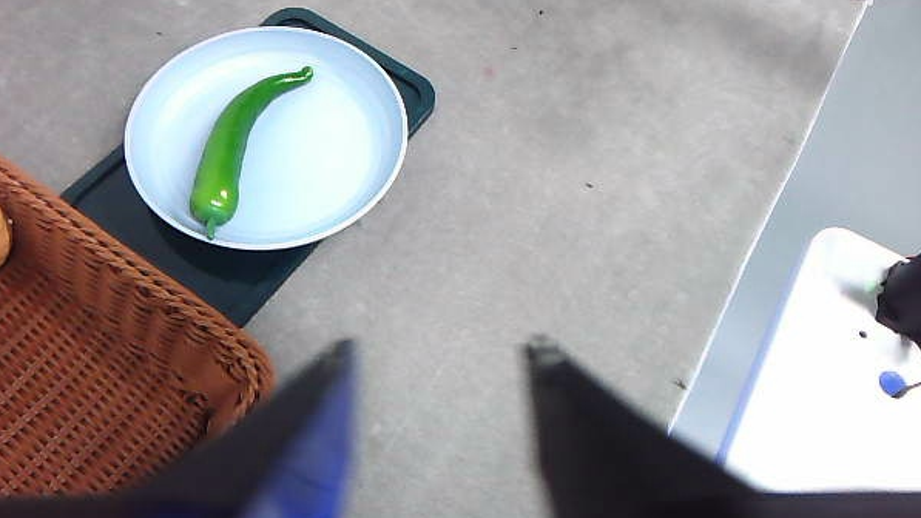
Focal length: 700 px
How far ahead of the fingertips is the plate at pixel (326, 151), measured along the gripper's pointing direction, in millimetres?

Estimated 405 millimetres.

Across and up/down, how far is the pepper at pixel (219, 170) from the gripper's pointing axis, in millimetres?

Move the gripper 154 millimetres left and 67 millimetres down.

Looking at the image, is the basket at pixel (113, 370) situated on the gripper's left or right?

Left, that's it.

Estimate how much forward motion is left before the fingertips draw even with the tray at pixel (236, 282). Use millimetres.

Roughly 315 millimetres ahead of the tips.

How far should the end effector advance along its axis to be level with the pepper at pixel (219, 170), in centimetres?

Around 35.2 centimetres to go.

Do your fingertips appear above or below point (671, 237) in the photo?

The fingertips appear below point (671, 237) in the photo.

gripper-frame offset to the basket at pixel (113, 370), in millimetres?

In the end effector's own frame, reaching the basket at pixel (113, 370) takes a move of 202 millimetres left, 168 millimetres down and 258 millimetres forward.

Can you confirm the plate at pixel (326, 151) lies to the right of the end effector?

no

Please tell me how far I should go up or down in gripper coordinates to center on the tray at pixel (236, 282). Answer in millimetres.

The gripper's vertical error to the tray at pixel (236, 282), expressed in its own frame, is 136 millimetres down.

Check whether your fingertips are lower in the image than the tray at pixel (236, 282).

Yes.

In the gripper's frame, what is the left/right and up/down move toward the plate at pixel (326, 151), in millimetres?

In the end effector's frame, pointing the fingers straight at the plate at pixel (326, 151) calls for a shift of 89 millimetres left and 68 millimetres down.

